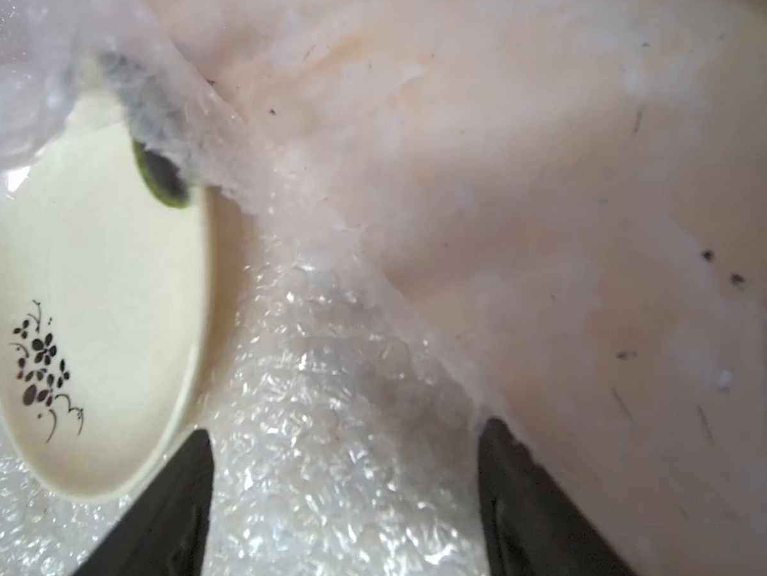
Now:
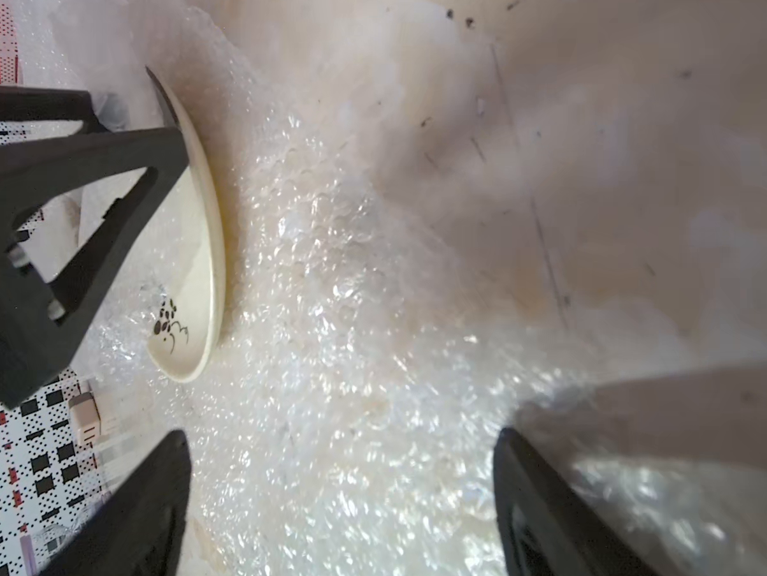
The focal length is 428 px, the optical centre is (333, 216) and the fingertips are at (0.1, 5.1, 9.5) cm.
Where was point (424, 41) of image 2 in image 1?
[656, 265]
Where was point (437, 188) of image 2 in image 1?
[619, 437]
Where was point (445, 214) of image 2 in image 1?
[622, 473]
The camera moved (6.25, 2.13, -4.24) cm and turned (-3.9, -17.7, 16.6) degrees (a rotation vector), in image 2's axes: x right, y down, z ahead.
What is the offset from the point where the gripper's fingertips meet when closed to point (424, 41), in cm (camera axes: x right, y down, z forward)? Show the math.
In image 1: (656, 265)
Lens distortion: small
With the camera's turn undone = (656, 265) rotated by (3.9, 17.7, -16.6) degrees = (934, 94)
Shift in x = 934 - 424 = 510 px
Pixels from centre = 934 - 333 = 601 px
Depth = (focal length × move right - pixels from centre × move ahead) / shift = (428 × 6.25 - 601 × (-4.24)) / 510 = (2675 - (-2548.24)) / 510 = 5223.24 / 510 = 10.2 cm
Right of the camera ≈ 2.2 cm
Down from the camera ≈ -3.9 cm
Offset = (right, down, depth) - fingertips = (2.2, -3.9, 10.2) - (0.1, 5.1, 9.5) = (2.1, -9.0, 0.7) cm
Is that point where the fingertips would close? no
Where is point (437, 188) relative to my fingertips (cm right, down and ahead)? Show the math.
In image 1: (619, 437)
Lens distortion: small
With the camera's turn undone = (619, 437) rotated by (3.9, 17.7, -16.6) degrees = (928, 331)
Shift in x = 928 - 437 = 491 px
Pixels from centre = 928 - 333 = 595 px
Depth = (focal length × move right - pixels from centre × move ahead) / shift = (428 × 6.25 - 595 × (-4.24)) / 491 = (2675 - (-2522.8)) / 491 = 5197.8 / 491 = 10.6 cm
Right of the camera = (x - centre x) × depth / focal length = (437 - 333) × 10.6 / 428 = 2.6 cm
Down from the camera = (y - centre y) × depth / focal length = (188 - 216) × 10.6 / 428 = -0.7 cm
Offset = (right, down, depth) - fingertips = (2.6, -0.7, 10.6) - (0.1, 5.1, 9.5) = (2.5, -5.8, 1.1) cm
Is that point where the fingertips would close? no
